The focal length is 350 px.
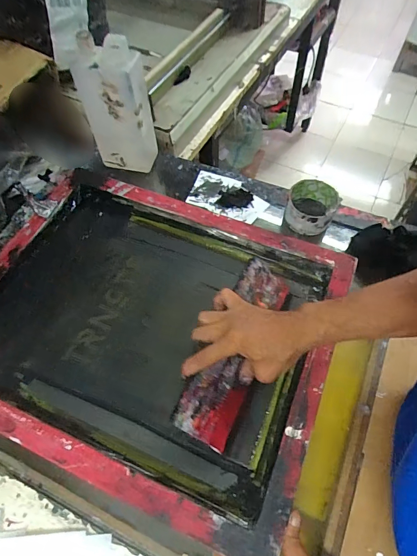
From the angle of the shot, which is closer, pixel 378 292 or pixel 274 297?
pixel 378 292

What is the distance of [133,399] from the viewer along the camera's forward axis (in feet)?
1.50

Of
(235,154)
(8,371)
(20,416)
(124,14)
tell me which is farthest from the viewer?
(235,154)

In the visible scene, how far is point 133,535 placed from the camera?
39.2 centimetres

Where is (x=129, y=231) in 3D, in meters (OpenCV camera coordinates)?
(-0.133, -0.079, 0.583)

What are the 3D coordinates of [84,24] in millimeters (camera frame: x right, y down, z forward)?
(-253, -520, 711)

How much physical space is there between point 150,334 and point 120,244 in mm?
169

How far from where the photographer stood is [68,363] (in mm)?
478

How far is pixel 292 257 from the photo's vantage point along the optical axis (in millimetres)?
533

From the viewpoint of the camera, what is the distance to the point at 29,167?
734 mm

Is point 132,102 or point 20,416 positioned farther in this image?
point 132,102

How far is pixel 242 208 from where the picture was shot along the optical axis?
1.992 feet

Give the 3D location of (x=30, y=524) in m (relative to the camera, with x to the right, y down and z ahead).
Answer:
(-0.201, 0.279, 0.392)

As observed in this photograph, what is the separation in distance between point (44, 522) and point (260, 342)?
0.32 m

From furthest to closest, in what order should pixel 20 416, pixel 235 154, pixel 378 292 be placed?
1. pixel 235 154
2. pixel 20 416
3. pixel 378 292

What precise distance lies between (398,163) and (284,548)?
1854mm

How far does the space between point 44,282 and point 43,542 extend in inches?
12.82

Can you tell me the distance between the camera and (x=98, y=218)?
1.939 feet

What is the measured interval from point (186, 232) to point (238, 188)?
134mm

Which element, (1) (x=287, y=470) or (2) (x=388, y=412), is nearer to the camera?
(1) (x=287, y=470)

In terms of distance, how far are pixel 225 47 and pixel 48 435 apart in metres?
0.89

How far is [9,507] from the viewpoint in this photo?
40.2 centimetres

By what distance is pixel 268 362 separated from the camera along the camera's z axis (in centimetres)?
39.0
